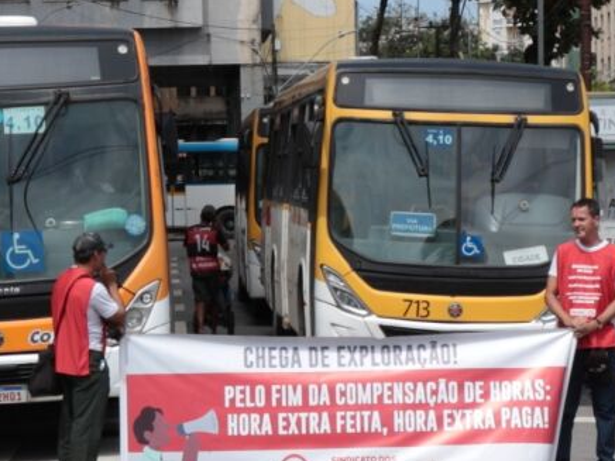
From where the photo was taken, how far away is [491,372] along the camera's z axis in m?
12.9

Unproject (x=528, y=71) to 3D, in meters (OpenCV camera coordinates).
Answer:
(1.95, -1.41, 17.83)

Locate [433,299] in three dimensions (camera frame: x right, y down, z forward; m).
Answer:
(1.08, 0.59, 17.20)

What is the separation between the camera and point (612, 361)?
1268 centimetres

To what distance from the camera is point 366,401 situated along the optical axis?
12769 mm

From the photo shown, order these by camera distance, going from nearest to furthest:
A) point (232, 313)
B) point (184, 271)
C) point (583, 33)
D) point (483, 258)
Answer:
1. point (483, 258)
2. point (232, 313)
3. point (583, 33)
4. point (184, 271)

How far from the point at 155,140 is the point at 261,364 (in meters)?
2.95

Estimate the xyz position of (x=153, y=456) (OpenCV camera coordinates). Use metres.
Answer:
(-0.96, 1.41, 12.49)

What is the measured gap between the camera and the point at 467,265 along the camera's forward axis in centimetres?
1721

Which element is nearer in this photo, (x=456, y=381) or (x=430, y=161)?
(x=456, y=381)

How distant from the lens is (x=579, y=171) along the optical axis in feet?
56.9

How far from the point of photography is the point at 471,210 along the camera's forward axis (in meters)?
17.3

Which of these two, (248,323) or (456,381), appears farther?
(248,323)

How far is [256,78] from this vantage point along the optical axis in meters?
70.7

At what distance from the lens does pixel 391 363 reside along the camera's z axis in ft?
42.2

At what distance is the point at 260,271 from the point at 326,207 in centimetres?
1168

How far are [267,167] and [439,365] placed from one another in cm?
1365

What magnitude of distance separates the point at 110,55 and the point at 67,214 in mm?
1312

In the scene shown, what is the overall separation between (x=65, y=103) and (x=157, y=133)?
898 mm

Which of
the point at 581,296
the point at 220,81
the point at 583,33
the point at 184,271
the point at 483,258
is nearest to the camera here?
the point at 581,296

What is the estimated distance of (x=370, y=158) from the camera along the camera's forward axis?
58.2 ft

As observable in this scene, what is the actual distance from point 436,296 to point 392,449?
461 cm

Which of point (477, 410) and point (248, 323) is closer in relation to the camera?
point (477, 410)
